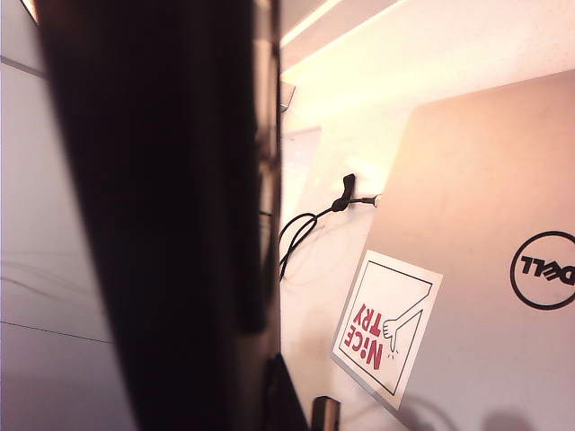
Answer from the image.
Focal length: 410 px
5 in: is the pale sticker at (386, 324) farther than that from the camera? yes
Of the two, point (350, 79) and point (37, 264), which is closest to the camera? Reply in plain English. Point (350, 79) sits closer.
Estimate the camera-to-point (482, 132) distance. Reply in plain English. Its depth is about 10.8 in.
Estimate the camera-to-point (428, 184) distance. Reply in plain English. It's about 12.1 in away.
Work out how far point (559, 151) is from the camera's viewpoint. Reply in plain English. Depth: 8.6 in.
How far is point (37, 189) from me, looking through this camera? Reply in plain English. It's 40.1 in away.
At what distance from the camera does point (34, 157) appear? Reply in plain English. About 39.5 in from the camera.
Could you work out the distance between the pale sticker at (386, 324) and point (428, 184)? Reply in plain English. approx 4.2 in
